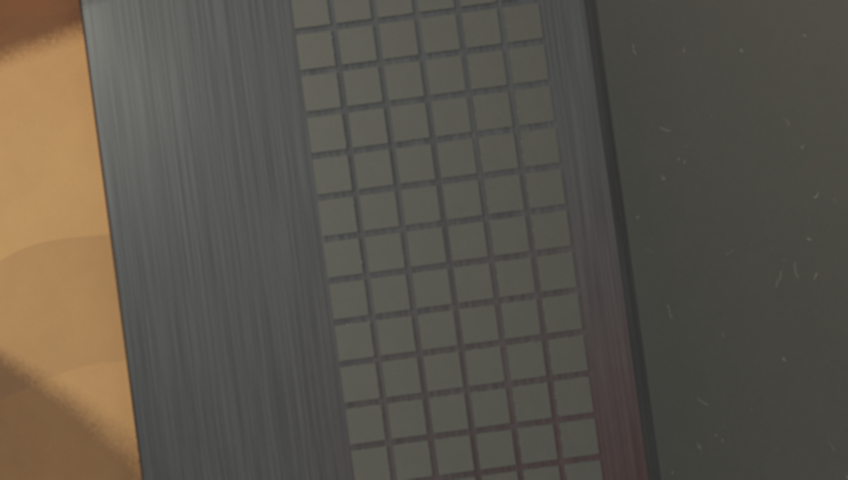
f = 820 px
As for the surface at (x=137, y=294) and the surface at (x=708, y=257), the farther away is the surface at (x=137, y=294).
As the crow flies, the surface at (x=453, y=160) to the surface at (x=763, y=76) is 136 mm.
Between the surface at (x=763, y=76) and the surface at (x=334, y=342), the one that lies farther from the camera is the surface at (x=334, y=342).
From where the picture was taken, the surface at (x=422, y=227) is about 371 mm away.
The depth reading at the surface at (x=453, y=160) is 370 mm.
